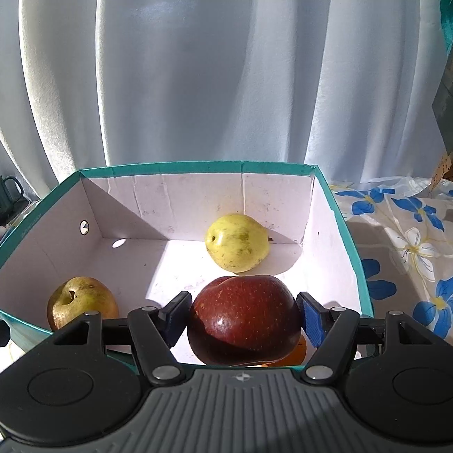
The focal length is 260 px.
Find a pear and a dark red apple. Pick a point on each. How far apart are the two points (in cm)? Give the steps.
Pear: pixel (236, 241), depth ≈ 25.5 cm
Dark red apple: pixel (246, 320), depth ≈ 10.5 cm
Difference in the image plane ≈ 3.0 cm
Depth difference = 25.5 − 10.5 = 15.0 cm
Straight-line distance = √(difference in the image plane² + depth difference²) = √(3.0² + 15.0²) = 15.3 cm
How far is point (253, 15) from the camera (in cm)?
27.4
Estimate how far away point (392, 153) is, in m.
0.407
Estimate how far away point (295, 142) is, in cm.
41.4
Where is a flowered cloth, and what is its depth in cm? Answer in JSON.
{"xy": [431, 265], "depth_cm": 28.1}
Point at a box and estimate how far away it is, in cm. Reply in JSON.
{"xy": [147, 216], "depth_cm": 30.8}
